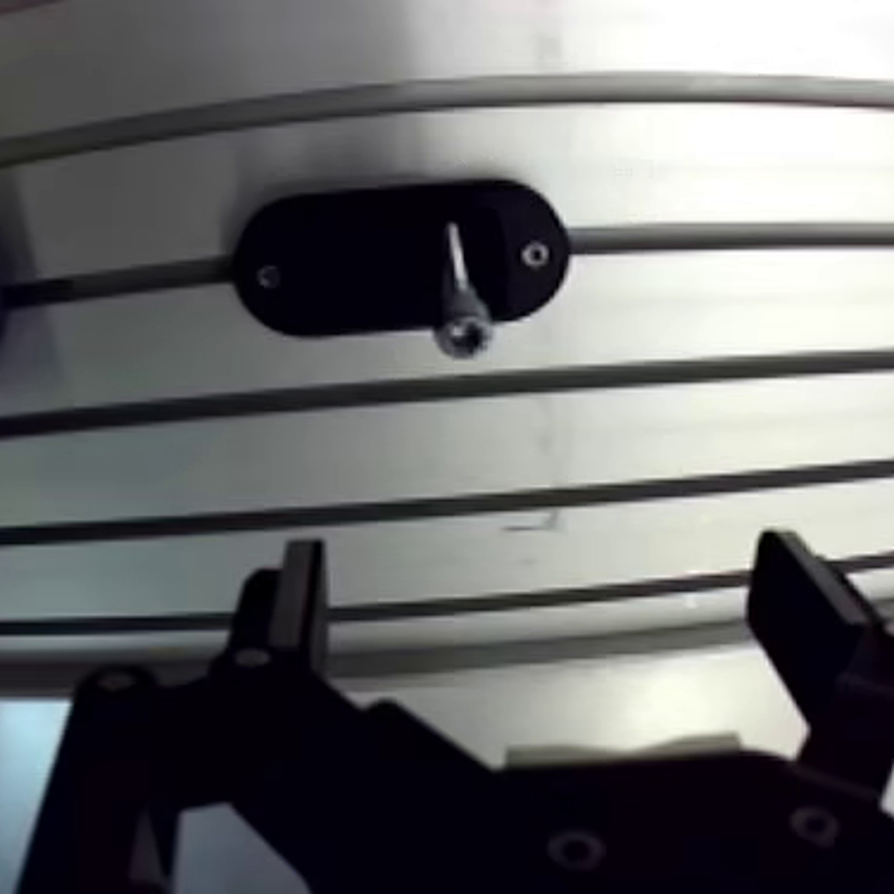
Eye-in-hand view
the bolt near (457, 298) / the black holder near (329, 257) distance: 48 millimetres.
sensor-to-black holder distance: 271 millimetres.
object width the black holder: 45 millimetres.
